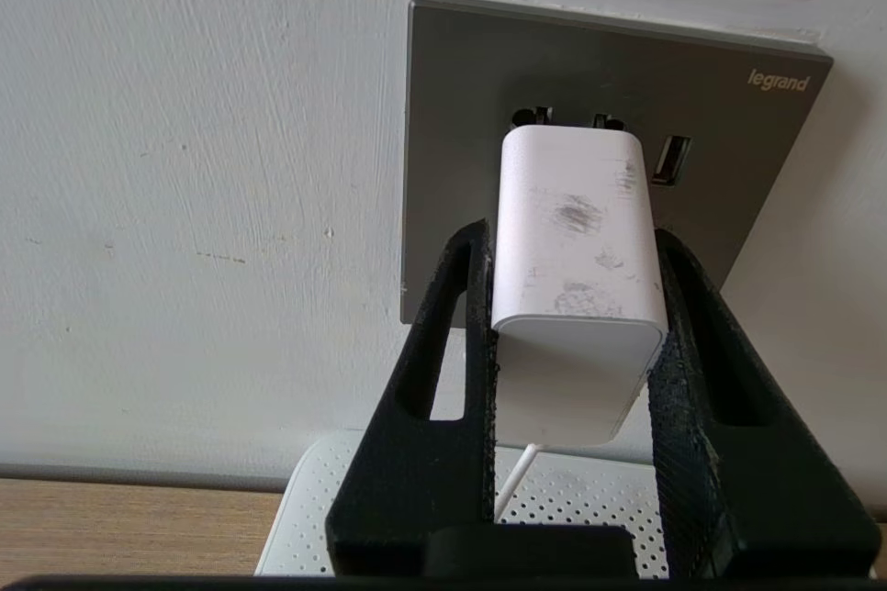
gripper opening for the white adapter at (572, 233):
2.8cm
the white adapter at (572, 233) measured length:
6.9cm
the dark grey wall socket at (466, 114) vs the white adapter at (572, 233) farther:
the dark grey wall socket
